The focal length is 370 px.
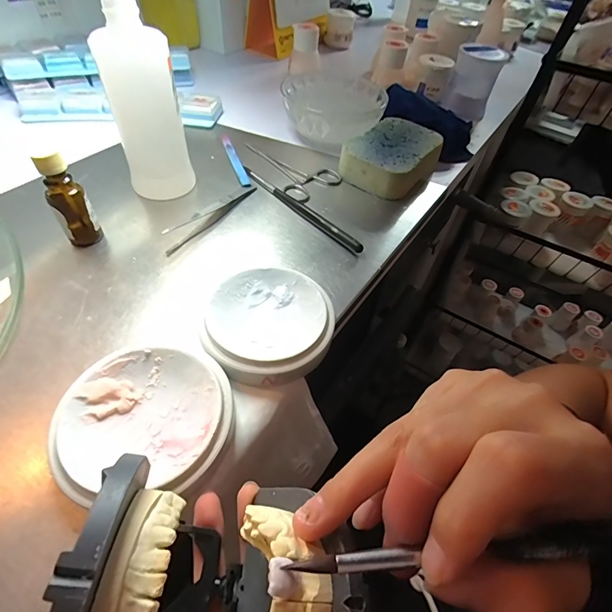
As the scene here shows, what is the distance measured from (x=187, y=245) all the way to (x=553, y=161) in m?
0.99

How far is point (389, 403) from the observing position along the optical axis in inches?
42.34

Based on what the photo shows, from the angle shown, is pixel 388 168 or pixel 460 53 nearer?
pixel 388 168

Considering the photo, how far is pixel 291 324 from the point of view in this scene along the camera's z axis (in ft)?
0.81

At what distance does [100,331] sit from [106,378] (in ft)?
0.18

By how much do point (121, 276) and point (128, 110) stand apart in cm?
13.7

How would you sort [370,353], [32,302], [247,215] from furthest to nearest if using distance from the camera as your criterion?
1. [370,353]
2. [247,215]
3. [32,302]

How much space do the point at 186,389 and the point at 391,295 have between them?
82.3cm

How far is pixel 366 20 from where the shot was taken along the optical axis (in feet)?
2.70

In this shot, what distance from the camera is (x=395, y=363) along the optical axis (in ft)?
3.51

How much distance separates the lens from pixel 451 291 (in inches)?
36.64

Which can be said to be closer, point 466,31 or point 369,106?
point 369,106

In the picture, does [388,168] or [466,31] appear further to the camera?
[466,31]

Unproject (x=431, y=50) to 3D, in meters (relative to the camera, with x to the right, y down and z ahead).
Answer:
(0.187, -0.380, 0.546)

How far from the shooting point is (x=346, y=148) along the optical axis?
1.236ft

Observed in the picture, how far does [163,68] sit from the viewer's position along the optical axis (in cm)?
28.6

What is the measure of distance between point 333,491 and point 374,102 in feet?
1.50

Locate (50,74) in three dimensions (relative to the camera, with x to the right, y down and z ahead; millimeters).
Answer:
(-323, -292, 464)

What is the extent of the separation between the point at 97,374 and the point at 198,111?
36.5 cm

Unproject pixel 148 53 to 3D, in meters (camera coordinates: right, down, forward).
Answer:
(-0.119, -0.191, 0.278)

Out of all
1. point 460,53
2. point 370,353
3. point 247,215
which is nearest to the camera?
point 247,215

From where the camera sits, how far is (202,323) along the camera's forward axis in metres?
0.23

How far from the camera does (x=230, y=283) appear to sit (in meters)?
0.26
